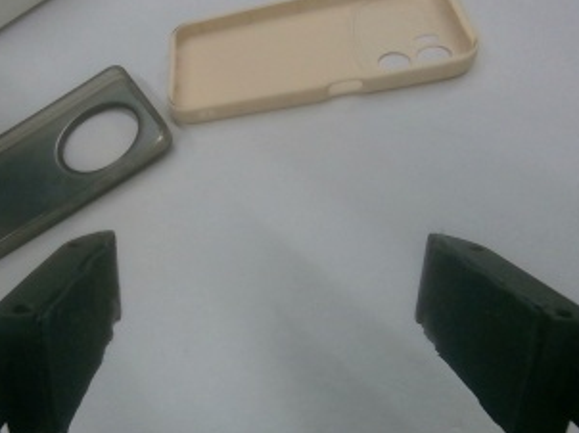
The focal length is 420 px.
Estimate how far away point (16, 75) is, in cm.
29.5
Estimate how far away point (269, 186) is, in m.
0.208
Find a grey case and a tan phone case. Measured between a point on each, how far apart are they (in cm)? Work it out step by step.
Grey case: at (18, 188), depth ≈ 24.0 cm
Tan phone case: at (286, 54), depth ≈ 24.9 cm
Gap in the image plane ≈ 17.6 cm
Depth gap = 24.9 - 24.0 = 0.9 cm
Straight-line distance = √(gap in the image plane² + depth gap²) = √(17.6² + 0.9²) = 17.6 cm
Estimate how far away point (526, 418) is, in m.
0.069
